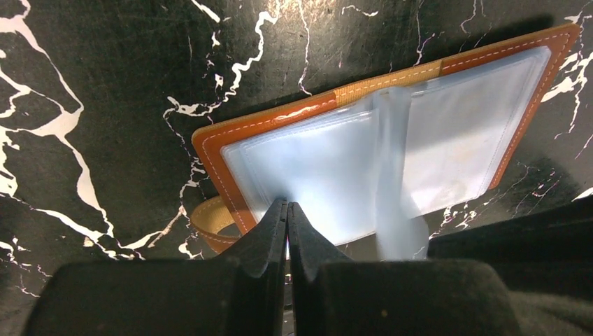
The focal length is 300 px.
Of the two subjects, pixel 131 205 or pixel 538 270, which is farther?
pixel 131 205

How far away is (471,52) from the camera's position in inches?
4.65

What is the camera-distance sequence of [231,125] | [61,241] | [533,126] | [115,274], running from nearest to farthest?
[115,274]
[231,125]
[61,241]
[533,126]

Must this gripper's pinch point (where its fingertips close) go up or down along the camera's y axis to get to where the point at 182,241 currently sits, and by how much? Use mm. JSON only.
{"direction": "down", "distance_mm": 20}

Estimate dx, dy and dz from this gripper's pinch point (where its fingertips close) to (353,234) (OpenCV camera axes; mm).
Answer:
(41, 22, 39)

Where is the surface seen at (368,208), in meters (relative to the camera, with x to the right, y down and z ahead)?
(0.044, 0.021, 0.172)

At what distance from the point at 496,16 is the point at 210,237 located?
5.87 inches

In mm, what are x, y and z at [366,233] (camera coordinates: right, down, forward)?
(48, 40, 191)

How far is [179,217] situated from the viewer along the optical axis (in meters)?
0.148

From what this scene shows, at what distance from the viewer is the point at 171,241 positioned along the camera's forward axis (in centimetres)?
16.0

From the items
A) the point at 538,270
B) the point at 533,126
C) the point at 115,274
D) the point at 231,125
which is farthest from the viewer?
the point at 533,126

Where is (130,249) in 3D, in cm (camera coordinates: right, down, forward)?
(-8.3, 4.1, 15.6)

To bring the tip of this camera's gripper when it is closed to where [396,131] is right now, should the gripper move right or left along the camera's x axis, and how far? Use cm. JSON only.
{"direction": "right", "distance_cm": 4.8}

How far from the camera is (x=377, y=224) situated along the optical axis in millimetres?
186

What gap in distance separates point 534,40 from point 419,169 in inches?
2.77

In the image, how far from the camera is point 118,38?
87mm

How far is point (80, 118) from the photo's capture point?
101 mm

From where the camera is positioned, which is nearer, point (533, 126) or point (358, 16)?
point (358, 16)

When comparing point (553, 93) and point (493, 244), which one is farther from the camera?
point (553, 93)

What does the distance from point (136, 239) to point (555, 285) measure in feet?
0.536

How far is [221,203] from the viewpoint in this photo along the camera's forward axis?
0.471 ft

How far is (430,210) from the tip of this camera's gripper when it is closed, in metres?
0.099

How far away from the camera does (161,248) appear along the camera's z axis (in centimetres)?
16.2

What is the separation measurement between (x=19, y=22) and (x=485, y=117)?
175 mm

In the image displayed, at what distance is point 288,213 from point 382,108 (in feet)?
0.189

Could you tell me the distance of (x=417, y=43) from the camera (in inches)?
4.44

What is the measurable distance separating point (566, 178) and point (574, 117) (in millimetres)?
75
